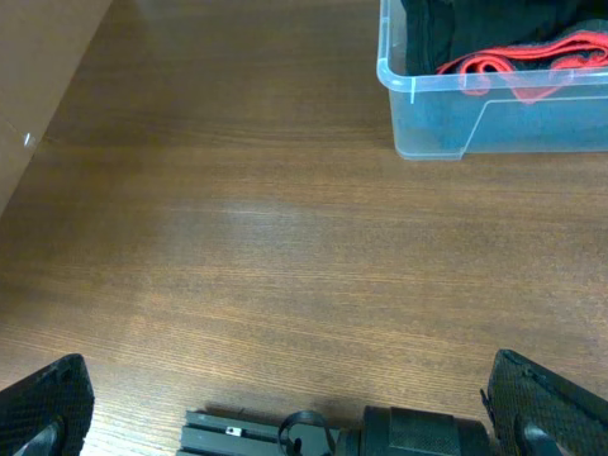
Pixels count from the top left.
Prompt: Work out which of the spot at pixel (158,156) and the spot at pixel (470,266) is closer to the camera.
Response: The nearer one is the spot at pixel (470,266).

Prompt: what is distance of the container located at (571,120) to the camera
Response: It's about 39.3 cm away.

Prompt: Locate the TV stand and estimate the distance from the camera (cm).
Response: I don't see the TV stand anywhere in the frame.

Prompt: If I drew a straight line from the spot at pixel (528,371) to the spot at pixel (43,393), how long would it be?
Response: 9.4 cm or so.

